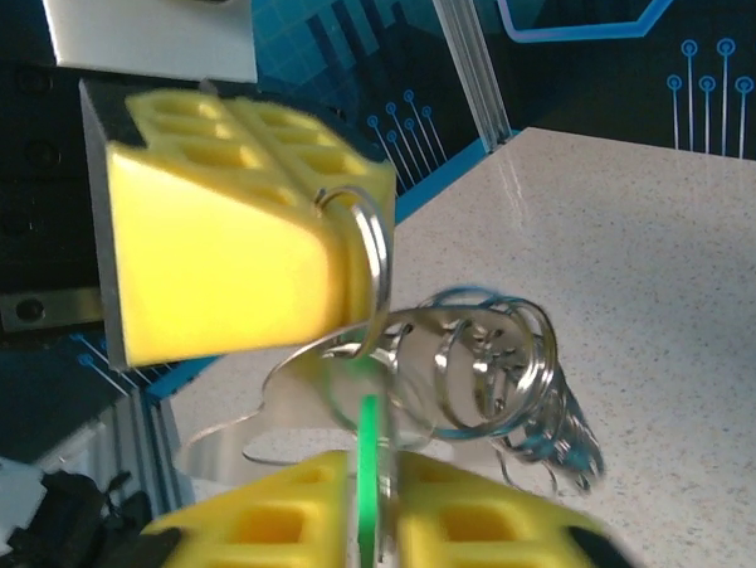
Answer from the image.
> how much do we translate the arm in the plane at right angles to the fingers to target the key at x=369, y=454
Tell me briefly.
Shift it 1 millimetre left and 18 millimetres up.
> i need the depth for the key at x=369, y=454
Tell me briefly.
I'd estimate 73 millimetres.
